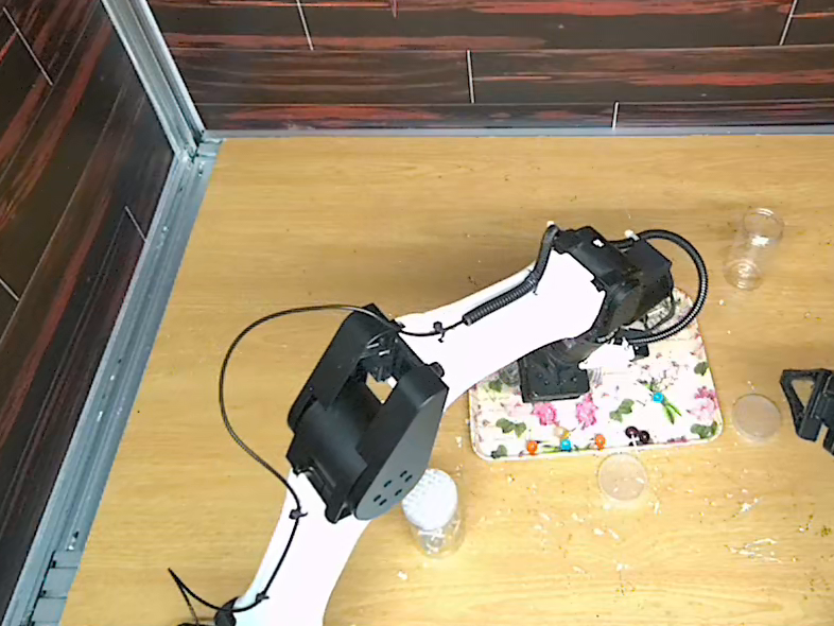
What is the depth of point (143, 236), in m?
1.143
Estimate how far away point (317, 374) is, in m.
0.553
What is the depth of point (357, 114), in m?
1.226
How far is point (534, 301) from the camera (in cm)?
60.0
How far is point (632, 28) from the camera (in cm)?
108.2
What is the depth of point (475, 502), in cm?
87.1
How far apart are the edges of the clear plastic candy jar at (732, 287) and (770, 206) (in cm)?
13.5
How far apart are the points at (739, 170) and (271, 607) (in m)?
0.853
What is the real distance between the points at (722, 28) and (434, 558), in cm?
76.9
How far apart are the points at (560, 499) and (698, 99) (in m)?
0.639
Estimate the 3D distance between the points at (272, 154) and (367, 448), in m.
0.790
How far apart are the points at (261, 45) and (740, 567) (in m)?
0.907
